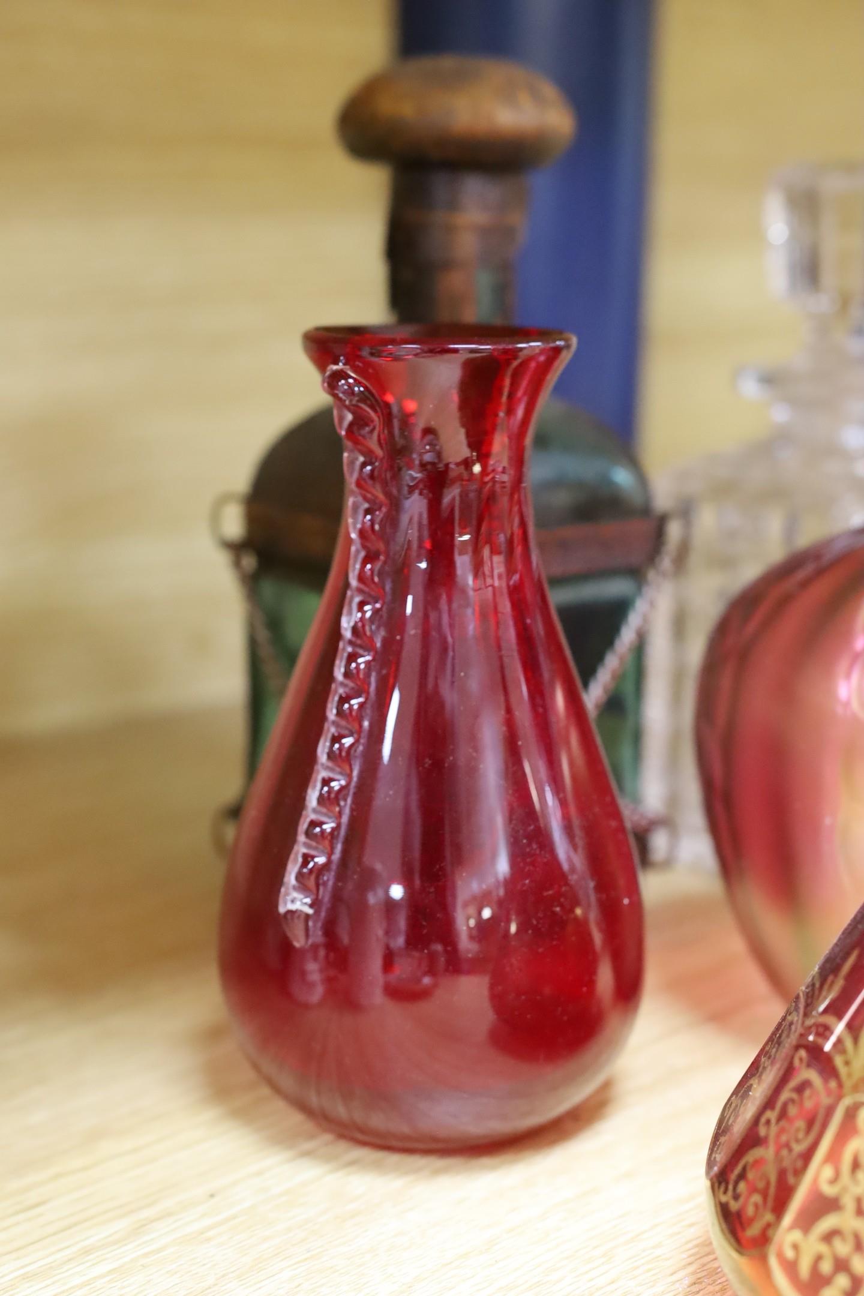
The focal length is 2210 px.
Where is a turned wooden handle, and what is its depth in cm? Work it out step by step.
Location: (459, 114)
Opposite edges: (342, 114), (575, 119)
Span in the image = sqrt((575 - 342)^2 + (119 - 114)^2) = 233 px
Actual span ≈ 6.4 cm
Distance = focal length * actual span / span in the image = 2210 * 6.4 / 233 = 60.7 cm
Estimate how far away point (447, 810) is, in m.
0.482
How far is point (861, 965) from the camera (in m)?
0.438
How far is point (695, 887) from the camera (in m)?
0.673
